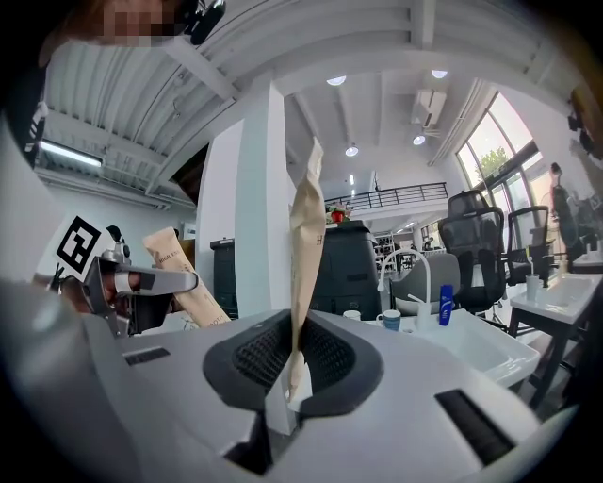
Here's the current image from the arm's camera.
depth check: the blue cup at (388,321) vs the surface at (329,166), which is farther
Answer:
the surface at (329,166)
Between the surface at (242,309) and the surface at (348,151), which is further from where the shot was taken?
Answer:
the surface at (348,151)
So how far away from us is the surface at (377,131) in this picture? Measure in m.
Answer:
4.35 m
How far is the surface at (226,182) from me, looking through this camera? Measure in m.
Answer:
1.54 m
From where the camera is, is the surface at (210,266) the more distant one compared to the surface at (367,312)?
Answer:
yes
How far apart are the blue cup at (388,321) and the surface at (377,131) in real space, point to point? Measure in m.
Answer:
6.52 m
